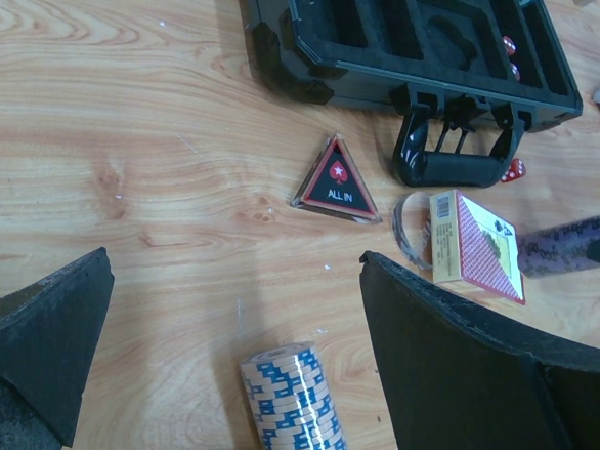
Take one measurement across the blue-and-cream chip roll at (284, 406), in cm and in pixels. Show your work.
Actual span ~ 3.9 cm
Edge pixels: (252, 417), (330, 392)
Span in the image = sqrt((330 - 252)**2 + (417 - 392)**2) = 82 px
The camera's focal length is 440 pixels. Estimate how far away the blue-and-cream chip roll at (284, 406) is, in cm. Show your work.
Depth = focal length * actual span / span in the image = 440 * 3.9 / 82 = 20.9 cm
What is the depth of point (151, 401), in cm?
20.7
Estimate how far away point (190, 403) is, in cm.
21.5
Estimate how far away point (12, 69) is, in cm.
22.3
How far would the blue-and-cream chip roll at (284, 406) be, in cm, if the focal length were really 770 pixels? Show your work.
Depth = focal length * actual span / span in the image = 770 * 3.9 / 82 = 36.6 cm
